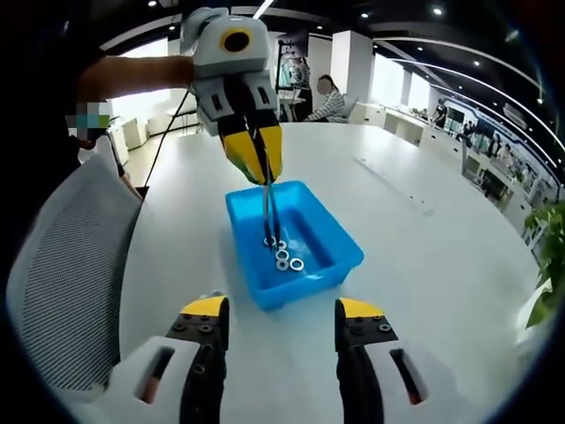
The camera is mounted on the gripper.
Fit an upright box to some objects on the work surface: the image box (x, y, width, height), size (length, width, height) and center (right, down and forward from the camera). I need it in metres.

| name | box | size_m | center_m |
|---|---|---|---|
| blue plastic tray | [226, 181, 138, 129] | [0.169, 0.125, 0.053] | [0.003, 0.031, 0.236] |

